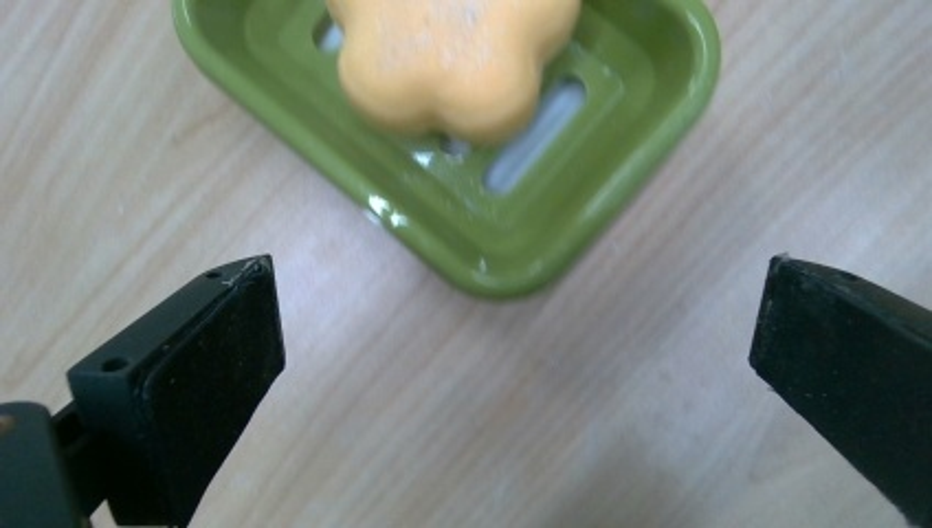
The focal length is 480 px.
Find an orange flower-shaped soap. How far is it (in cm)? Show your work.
Pixel: (451, 60)
Edges: (339, 72), (541, 72)
Size in pixels = 541 - 339 = 202 px
Real size ≈ 4.9 cm
Distance = focal length × real size / size in pixels = 480 × 4.9 / 202 = 11.6 cm
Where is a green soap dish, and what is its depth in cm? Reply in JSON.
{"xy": [616, 166], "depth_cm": 12.1}
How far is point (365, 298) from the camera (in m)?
0.166
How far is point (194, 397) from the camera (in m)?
0.066
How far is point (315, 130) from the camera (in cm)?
13.0
